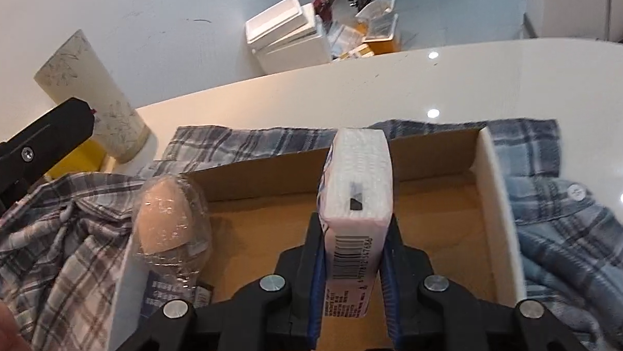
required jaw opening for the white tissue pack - 2.0cm
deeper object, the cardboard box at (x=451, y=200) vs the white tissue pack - the cardboard box
